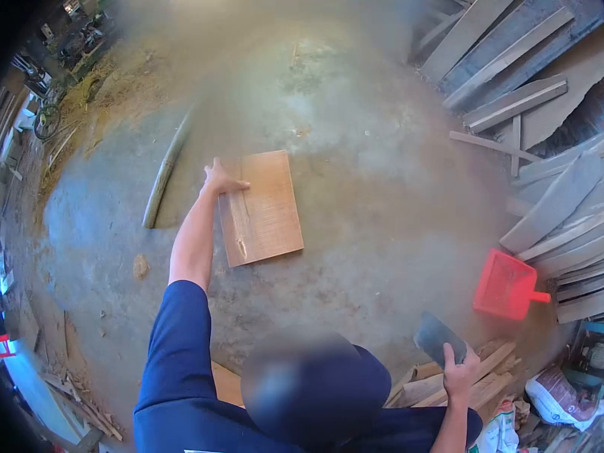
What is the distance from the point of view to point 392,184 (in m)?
0.712

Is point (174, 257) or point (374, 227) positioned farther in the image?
point (374, 227)

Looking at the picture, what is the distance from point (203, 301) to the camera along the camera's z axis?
11.70 inches

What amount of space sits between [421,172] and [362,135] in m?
0.247

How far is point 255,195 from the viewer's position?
627mm

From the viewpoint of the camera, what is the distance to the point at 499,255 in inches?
26.98

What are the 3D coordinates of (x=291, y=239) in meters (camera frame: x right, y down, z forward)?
(-0.028, 0.035, 0.623)

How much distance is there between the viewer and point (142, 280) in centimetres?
61.2

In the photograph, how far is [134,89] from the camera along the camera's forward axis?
25.42 inches

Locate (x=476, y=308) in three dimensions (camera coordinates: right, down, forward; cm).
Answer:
(69.0, 33.4, 69.6)

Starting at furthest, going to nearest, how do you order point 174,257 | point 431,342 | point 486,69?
point 486,69 > point 431,342 > point 174,257

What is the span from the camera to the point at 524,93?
47.6 centimetres

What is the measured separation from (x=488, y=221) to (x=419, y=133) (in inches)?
17.80

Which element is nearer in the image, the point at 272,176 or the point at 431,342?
the point at 431,342

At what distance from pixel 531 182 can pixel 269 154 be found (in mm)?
1125

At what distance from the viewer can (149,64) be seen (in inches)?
25.63

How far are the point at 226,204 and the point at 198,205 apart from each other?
19.5cm

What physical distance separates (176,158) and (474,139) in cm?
116.6

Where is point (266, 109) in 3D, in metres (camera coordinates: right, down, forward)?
(-0.124, -0.385, 0.697)

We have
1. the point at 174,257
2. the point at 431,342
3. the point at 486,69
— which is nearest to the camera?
the point at 174,257

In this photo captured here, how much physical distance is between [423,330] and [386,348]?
297 millimetres

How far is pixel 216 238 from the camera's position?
65.0 centimetres

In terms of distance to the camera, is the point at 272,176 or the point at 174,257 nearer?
the point at 174,257
